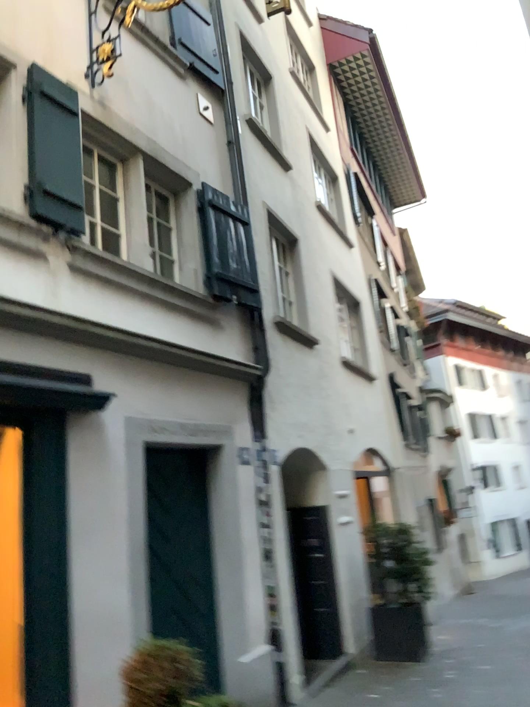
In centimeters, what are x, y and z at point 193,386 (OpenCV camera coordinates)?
(-59, 34, 496)

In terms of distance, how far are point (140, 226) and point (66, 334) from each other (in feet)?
4.96

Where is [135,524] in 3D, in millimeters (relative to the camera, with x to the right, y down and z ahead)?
(-880, 1223, 4062)

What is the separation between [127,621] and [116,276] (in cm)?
237

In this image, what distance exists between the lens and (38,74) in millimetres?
4078

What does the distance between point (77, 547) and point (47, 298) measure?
154 cm

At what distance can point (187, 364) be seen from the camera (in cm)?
494

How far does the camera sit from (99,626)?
360 cm

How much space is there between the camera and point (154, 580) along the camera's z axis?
13.2 ft

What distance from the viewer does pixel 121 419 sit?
4.12m

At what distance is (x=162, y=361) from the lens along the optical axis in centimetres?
468

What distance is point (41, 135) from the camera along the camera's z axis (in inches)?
156

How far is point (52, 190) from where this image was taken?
3910 mm

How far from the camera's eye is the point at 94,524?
3.71 m

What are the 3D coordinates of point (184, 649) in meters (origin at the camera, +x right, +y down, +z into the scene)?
(-0.44, 1.70, 3.33)
